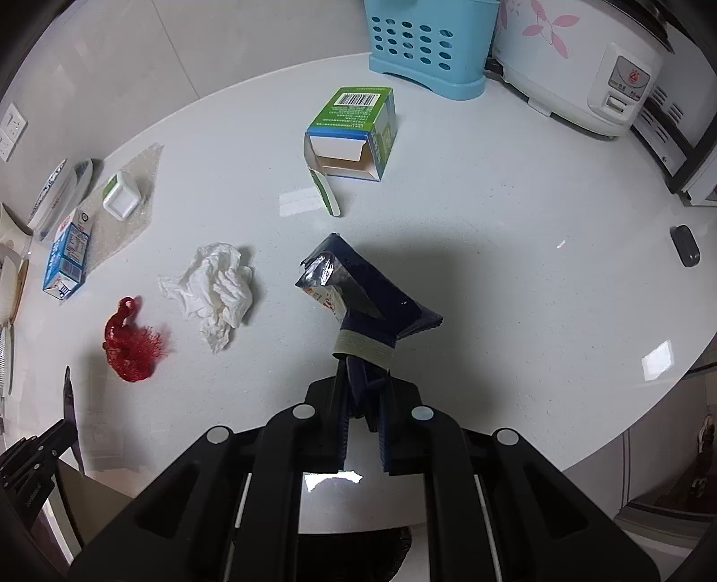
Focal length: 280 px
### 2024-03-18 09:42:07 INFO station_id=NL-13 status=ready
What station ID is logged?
The logged station ID is NL-13.

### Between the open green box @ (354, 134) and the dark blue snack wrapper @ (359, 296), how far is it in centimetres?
~12.5 cm

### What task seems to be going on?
Picking up trash

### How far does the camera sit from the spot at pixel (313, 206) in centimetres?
~20.5 cm

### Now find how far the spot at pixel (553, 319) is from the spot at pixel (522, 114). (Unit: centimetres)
~25.5 cm

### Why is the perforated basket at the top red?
It's light blue, not red.

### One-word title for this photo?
Cleanup

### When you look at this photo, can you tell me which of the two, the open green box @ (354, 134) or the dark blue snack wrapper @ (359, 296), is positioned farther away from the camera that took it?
the open green box

